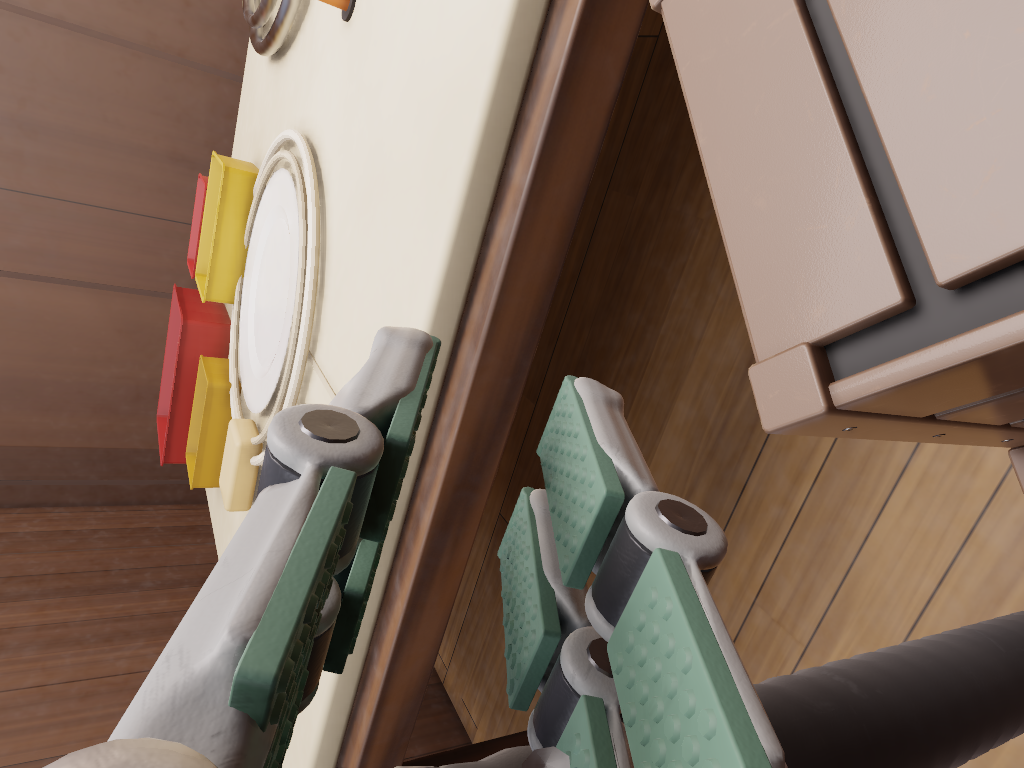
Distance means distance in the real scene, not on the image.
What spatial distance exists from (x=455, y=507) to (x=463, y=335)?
22.1 cm

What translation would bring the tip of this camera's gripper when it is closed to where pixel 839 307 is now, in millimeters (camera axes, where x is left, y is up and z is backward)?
(-130, 52, -108)

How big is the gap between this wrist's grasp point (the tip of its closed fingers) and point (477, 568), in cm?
204.3

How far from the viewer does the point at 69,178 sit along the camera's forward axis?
2.066 meters

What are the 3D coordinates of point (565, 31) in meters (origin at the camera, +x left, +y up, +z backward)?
(-0.053, 0.350, -0.647)

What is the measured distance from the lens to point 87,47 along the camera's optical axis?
1.953m

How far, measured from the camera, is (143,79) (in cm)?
204.9

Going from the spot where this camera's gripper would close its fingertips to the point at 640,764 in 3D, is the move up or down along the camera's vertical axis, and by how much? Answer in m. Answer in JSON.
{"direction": "down", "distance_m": 0.023}

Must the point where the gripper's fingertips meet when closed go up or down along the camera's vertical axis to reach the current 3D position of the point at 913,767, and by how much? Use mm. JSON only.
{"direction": "down", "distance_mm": 83}

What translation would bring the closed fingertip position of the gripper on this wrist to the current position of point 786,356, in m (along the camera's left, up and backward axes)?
(-0.117, 0.034, -0.123)

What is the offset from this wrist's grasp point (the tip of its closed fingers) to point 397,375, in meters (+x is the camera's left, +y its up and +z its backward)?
(0.011, 0.025, 0.021)

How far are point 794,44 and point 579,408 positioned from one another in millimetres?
225

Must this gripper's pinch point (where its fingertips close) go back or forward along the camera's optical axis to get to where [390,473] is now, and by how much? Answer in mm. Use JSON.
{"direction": "back", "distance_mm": 35}

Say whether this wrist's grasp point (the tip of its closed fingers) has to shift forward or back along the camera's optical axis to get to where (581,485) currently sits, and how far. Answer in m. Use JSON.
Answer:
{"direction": "back", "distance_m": 0.021}

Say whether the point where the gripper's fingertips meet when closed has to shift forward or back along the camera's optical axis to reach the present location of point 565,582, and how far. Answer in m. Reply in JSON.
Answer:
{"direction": "back", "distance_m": 0.025}

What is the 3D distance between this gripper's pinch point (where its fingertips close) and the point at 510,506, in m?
1.859

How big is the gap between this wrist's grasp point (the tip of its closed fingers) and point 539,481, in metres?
1.734

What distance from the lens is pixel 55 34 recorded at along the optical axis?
1.907 metres

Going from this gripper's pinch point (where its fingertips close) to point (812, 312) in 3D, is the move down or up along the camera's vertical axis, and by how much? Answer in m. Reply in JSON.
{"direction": "up", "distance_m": 0.051}

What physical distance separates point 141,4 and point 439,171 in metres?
1.838
